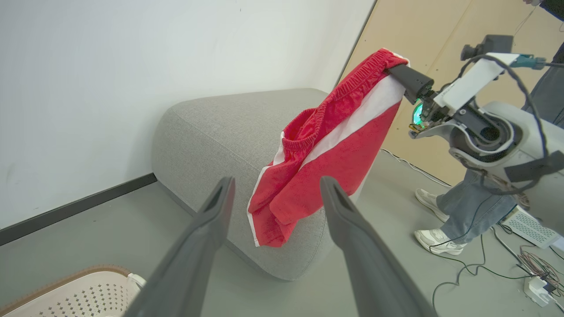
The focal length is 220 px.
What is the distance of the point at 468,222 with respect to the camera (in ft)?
2.81

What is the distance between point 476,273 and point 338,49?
4.607ft

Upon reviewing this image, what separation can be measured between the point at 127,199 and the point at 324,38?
1170 millimetres

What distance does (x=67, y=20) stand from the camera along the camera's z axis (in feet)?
1.16

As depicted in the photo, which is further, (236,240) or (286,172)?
(236,240)

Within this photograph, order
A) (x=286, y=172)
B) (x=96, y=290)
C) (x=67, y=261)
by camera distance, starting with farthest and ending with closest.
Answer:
(x=67, y=261), (x=96, y=290), (x=286, y=172)

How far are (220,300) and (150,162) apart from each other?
1.526 feet

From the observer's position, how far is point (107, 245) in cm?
53.2

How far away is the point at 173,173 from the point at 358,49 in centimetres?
159.5

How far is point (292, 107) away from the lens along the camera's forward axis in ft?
2.52

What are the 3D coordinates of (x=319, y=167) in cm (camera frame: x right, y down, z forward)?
(5.4, 2.2, 31.0)

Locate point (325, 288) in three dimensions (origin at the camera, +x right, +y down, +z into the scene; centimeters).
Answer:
(13.4, 41.5, 64.8)

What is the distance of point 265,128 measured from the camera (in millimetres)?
571

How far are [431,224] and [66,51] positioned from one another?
1.50 meters

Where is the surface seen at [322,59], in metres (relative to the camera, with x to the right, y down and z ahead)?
(0.247, -0.561, 1.296)

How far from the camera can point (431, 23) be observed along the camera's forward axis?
134.6cm

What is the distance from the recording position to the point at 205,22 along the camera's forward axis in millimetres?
576

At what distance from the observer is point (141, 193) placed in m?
0.70

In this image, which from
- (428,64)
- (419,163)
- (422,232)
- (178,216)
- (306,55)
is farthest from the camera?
(419,163)

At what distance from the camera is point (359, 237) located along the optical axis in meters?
0.07

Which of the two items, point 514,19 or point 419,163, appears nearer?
point 514,19

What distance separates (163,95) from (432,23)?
165.0 cm

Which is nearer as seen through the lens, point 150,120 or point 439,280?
point 150,120
